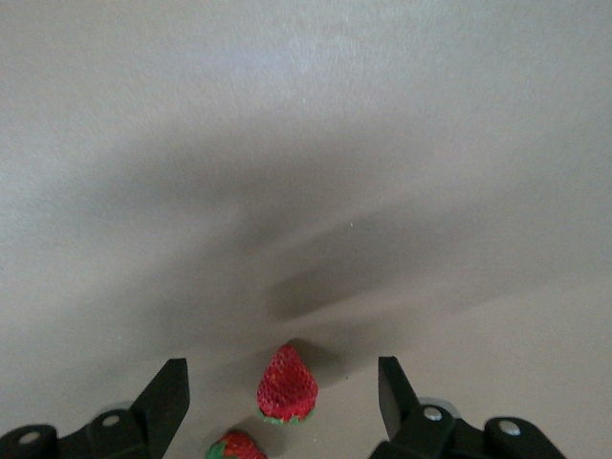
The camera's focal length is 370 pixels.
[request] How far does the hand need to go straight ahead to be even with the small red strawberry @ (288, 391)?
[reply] 1.8 cm
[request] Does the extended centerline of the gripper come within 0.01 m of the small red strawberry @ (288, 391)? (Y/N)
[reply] N
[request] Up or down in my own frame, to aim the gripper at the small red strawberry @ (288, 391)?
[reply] down
